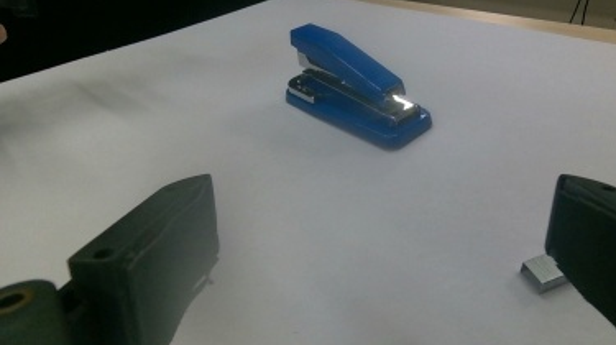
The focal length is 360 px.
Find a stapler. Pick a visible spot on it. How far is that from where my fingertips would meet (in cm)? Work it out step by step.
Where the fingertips would meet: at (375, 184), depth ≈ 11.2 cm
Stapler: at (347, 91), depth ≈ 27.9 cm
Forward = object depth − fingertip depth = 27.9 − 11.2 = 16.7 cm
Right of the fingertips ≈ -0.9 cm
Down from the fingertips ≈ -6.3 cm
Distance = √(forward² + right² + down²) = √(16.7² + (-0.9)² + (-6.3)²) = 17.9 cm
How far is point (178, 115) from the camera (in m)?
0.327
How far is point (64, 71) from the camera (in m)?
0.459
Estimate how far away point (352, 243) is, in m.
0.191
